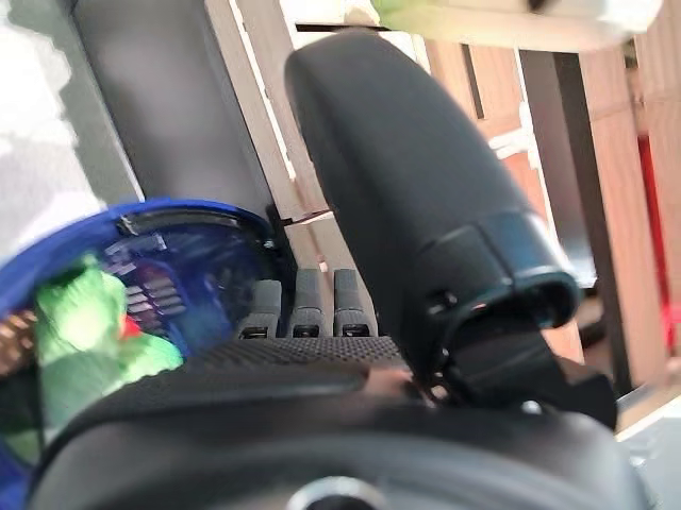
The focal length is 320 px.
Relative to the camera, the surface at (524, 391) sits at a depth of 57mm.
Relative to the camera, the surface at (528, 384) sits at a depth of 57mm.
